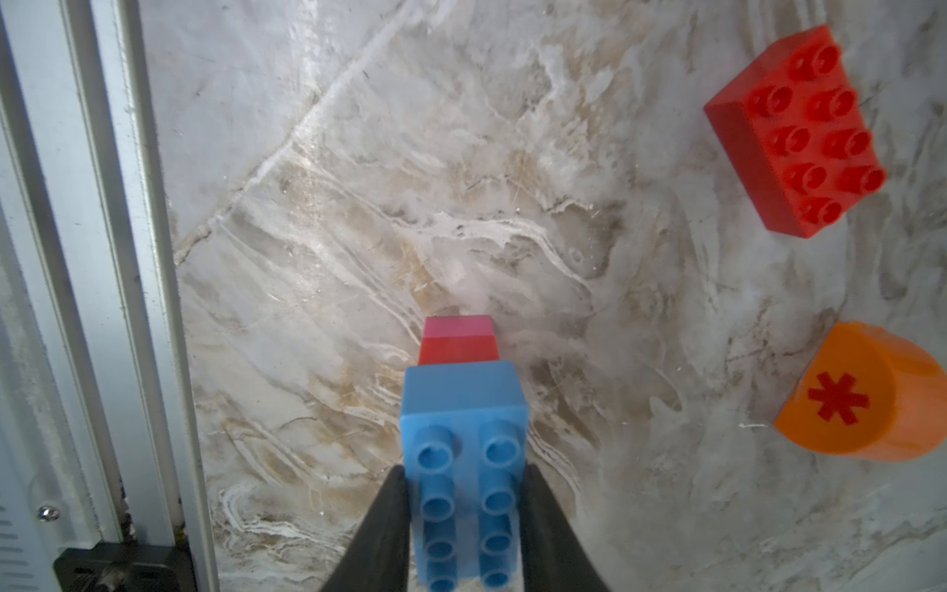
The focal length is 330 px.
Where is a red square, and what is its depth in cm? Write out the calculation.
Pixel: (458, 351)
Edge pixels: (420, 351), (497, 347)
Size in the image = sqrt((497 - 420)^2 + (351 - 347)^2) = 77 px
Actual size: about 3.1 cm
Depth = focal length * actual size / size in the image = 330 * 3.1 / 77 = 13.3 cm
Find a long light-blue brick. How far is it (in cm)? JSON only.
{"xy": [464, 410], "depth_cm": 8.3}
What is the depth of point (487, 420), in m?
0.08
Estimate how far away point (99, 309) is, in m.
0.15
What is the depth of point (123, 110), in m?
0.13
